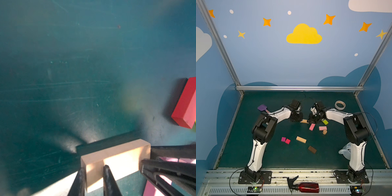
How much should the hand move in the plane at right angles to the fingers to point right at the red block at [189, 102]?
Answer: 12.5 centimeters right, 2.9 centimeters up
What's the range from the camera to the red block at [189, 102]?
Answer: 14.0 centimeters
